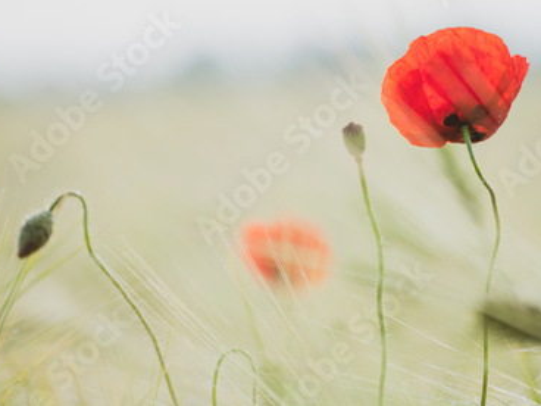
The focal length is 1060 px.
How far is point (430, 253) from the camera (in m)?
0.491
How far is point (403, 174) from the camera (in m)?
0.516
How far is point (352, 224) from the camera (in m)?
0.537
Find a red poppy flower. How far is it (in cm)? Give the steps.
Location: (452, 87)
Edge pixels: (388, 111), (525, 59)
Apparent size = sqrt((525 - 388)**2 + (111 - 59)**2) = 147 px
Actual size ~ 5.9 cm
Distance = focal length * actual size / apparent size = 1060 * 5.9 / 147 = 42.5 cm
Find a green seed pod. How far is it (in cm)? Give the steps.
Location: (36, 233)
Edge pixels: (18, 256), (50, 211)
Apparent size = sqrt((50 - 18)**2 + (256 - 211)**2) = 55 px
Actual size ~ 2.1 cm
Distance = focal length * actual size / apparent size = 1060 * 2.1 / 55 = 40.5 cm
